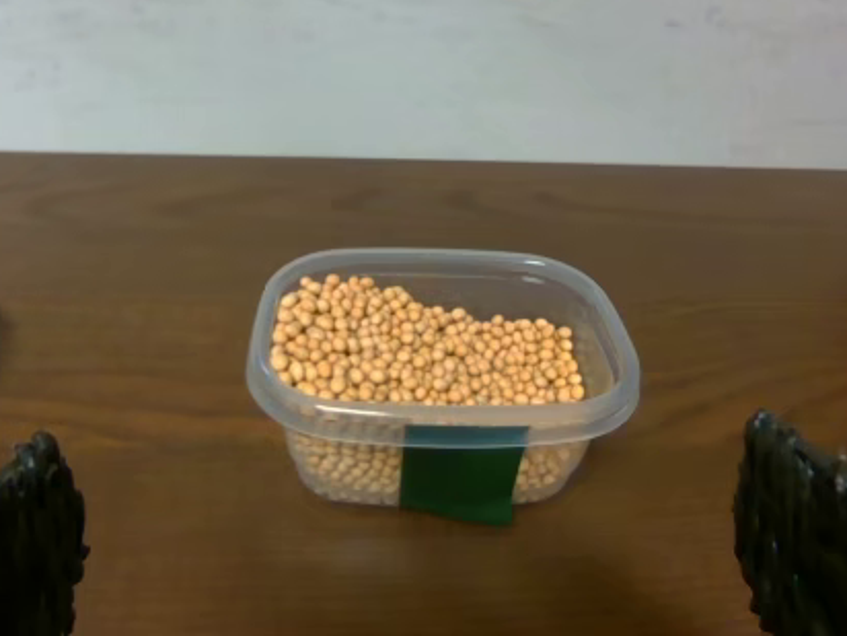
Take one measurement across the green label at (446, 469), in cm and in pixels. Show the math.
Physical span ≈ 4.5 cm
Opposite edges: (404, 465), (514, 476)
Apparent span = √((514 − 404)² + (476 − 465)²) = 111 px
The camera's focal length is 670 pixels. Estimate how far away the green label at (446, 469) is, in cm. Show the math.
Depth = focal length × physical span ÷ apparent span = 670 × 4.5 ÷ 111 = 27.2 cm
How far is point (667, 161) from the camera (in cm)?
64.7
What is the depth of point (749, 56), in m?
0.60
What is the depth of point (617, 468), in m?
0.32
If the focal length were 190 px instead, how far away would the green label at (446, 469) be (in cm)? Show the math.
Depth = focal length × physical span ÷ apparent span = 190 × 4.5 ÷ 111 = 7.7 cm
